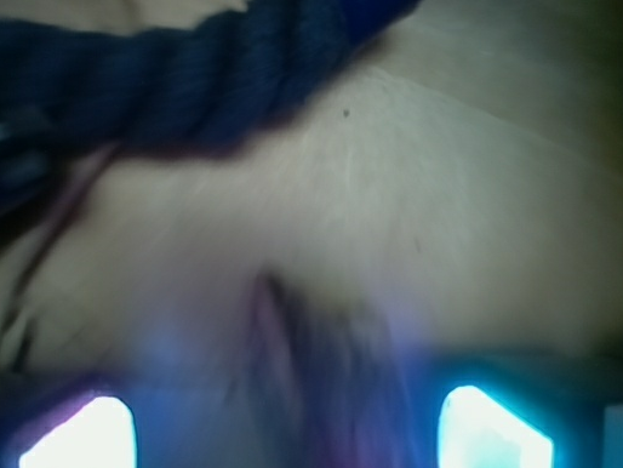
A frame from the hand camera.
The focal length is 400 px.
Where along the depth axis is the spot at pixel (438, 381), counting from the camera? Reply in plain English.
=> 0.074 meters or so.
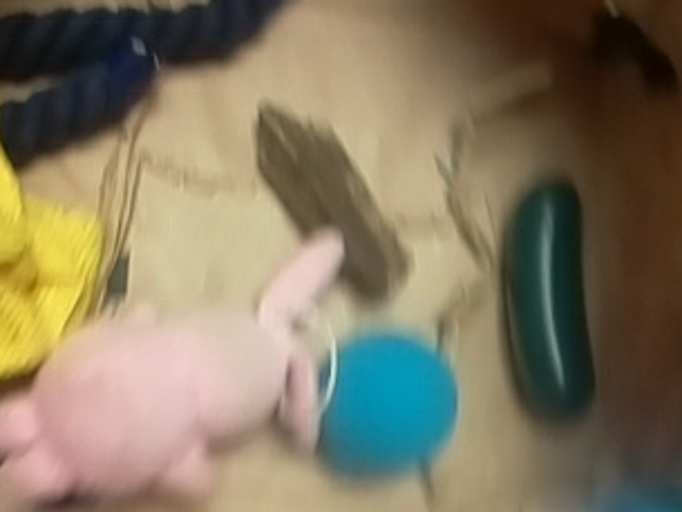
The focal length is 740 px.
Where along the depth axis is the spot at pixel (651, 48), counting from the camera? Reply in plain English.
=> 0.236 meters or so.
